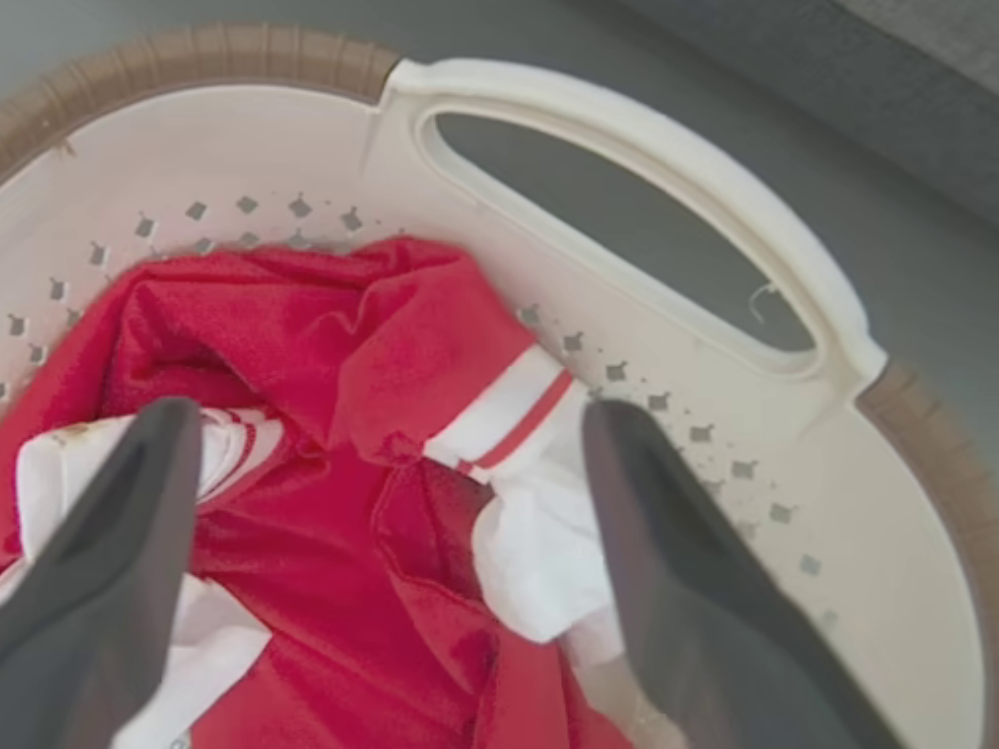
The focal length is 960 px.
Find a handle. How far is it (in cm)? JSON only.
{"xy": [523, 95], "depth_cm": 18.4}
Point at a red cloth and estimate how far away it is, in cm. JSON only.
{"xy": [408, 736], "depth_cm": 26.0}
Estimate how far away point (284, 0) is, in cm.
38.9
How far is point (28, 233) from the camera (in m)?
0.197
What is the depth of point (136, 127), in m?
0.197
